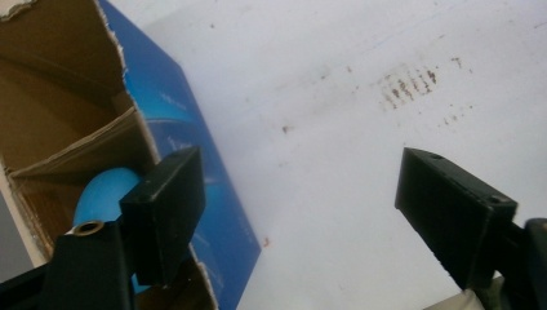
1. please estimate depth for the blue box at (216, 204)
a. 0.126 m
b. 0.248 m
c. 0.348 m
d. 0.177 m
b.
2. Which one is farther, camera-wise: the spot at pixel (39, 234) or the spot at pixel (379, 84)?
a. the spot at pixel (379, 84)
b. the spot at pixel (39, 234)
a.
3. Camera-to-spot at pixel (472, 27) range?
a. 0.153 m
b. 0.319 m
b.
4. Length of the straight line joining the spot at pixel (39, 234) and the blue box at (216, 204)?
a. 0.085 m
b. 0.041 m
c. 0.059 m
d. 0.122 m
d.
